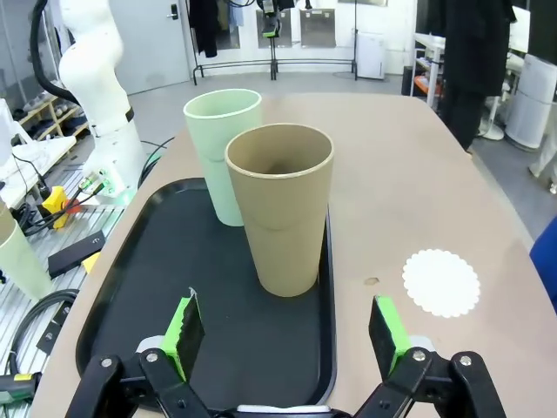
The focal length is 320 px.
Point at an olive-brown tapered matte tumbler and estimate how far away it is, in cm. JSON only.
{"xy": [283, 209], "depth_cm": 22.7}
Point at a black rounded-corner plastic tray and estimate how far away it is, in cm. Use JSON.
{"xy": [130, 287], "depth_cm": 33.3}
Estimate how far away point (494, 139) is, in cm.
232.2
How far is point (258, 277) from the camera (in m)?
0.327
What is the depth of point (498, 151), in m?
2.201
